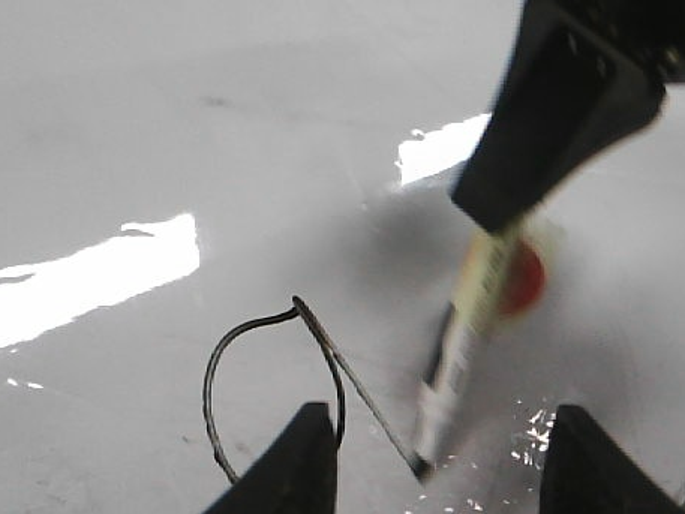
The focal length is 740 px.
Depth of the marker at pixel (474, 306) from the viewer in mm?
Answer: 261
